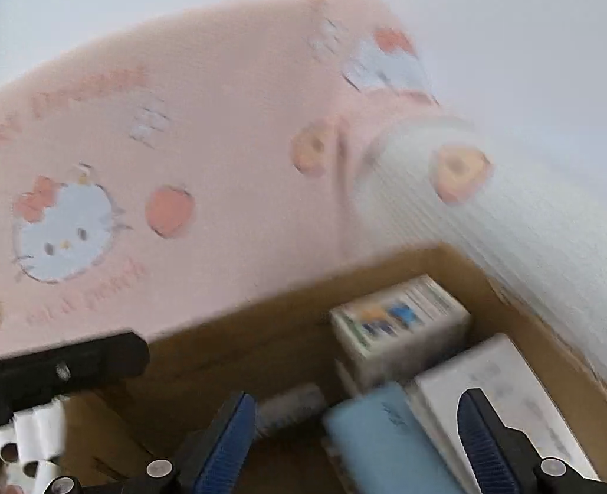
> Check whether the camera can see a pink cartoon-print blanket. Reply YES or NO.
YES
